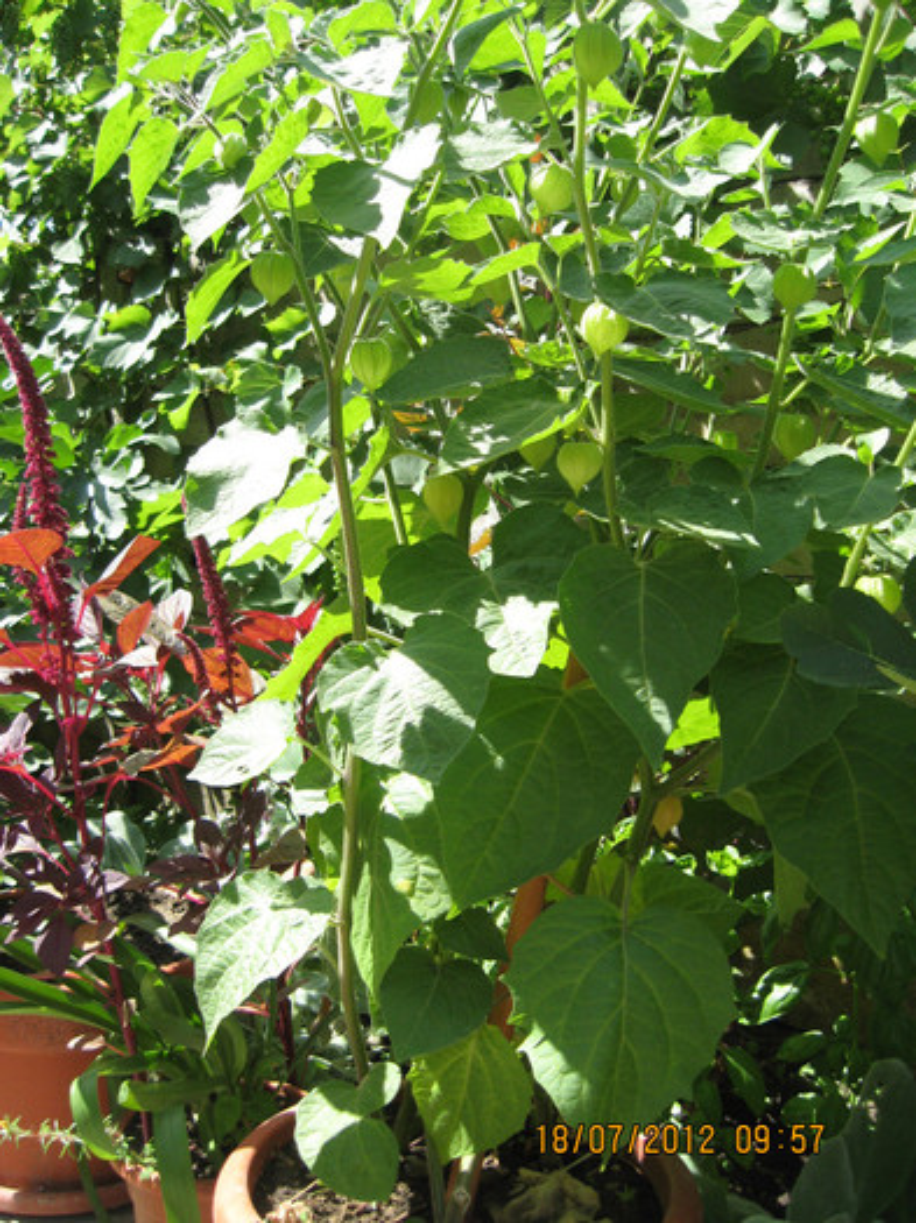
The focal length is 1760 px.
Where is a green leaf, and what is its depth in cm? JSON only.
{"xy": [527, 786], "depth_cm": 112.0}
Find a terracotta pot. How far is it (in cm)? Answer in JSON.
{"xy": [154, 1196], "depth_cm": 144.0}
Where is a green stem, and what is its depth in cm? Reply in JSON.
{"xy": [348, 912], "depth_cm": 119.3}
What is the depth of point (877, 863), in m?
1.101
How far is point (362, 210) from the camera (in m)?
0.983
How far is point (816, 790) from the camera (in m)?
1.129
